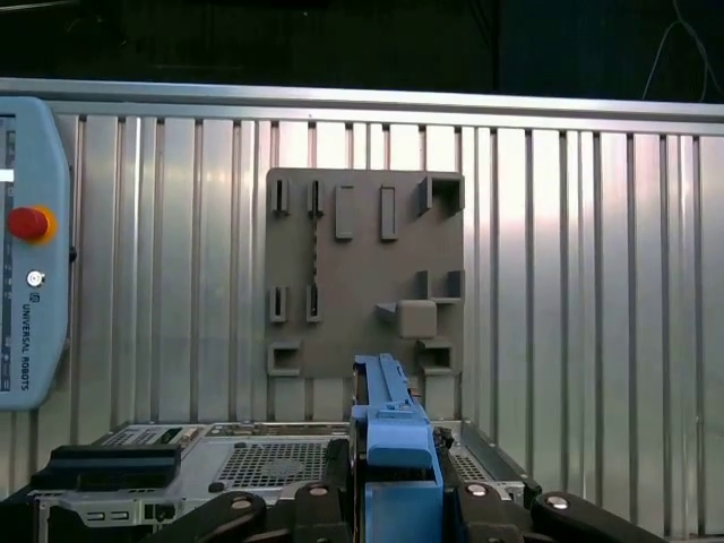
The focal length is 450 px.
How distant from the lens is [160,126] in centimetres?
46.9

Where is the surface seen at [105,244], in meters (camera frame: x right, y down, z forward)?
(-0.261, -0.034, 0.457)

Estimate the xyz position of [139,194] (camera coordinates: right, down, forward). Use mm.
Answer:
(-229, -87, 463)

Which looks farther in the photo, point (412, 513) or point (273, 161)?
point (273, 161)

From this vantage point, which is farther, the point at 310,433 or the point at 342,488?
the point at 310,433

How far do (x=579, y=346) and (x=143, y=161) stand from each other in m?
0.51

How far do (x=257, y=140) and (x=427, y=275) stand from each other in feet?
0.74

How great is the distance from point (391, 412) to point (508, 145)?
422 millimetres

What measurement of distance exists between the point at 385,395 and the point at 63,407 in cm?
41.8

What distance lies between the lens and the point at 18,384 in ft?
1.34

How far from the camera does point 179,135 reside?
465 mm

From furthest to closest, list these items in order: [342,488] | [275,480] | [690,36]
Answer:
[690,36] > [275,480] > [342,488]

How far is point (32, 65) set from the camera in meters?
1.24

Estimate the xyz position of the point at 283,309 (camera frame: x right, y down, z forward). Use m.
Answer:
(-0.075, 0.031, 0.440)

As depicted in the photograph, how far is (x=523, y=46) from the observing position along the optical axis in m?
1.34

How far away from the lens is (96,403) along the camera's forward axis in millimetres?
450

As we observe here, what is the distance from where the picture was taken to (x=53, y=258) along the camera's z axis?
0.41 meters

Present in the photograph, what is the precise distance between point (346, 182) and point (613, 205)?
0.30 metres

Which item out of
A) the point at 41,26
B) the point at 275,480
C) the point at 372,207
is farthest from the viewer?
the point at 41,26

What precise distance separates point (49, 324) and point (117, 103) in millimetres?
232

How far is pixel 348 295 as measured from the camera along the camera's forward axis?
465mm

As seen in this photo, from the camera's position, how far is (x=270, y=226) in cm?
46.2

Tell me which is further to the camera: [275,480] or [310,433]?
[310,433]
